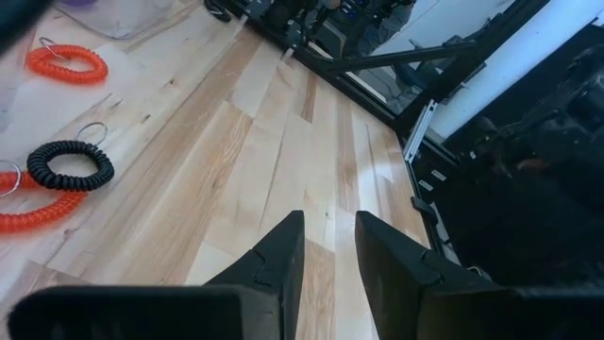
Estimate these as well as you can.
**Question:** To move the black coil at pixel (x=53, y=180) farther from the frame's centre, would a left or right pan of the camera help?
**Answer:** Right

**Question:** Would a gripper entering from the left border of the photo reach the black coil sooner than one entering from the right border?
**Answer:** Yes

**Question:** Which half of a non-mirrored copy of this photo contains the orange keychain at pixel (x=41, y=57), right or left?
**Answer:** Left

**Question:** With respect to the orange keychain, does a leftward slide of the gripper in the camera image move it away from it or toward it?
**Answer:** Toward it

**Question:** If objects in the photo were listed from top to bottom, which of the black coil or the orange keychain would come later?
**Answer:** The black coil

